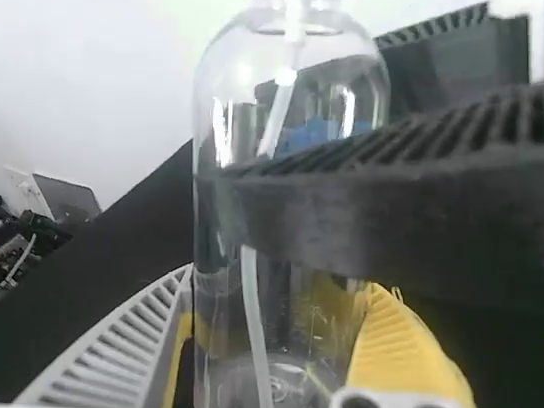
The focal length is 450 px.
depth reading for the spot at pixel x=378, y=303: 11.7 centimetres
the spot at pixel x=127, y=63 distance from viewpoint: 81.0 centimetres
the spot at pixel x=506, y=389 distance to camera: 34.1 centimetres
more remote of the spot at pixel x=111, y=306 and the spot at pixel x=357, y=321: the spot at pixel x=111, y=306
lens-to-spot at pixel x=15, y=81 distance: 100.5 centimetres
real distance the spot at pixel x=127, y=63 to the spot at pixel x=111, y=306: 51.5 centimetres
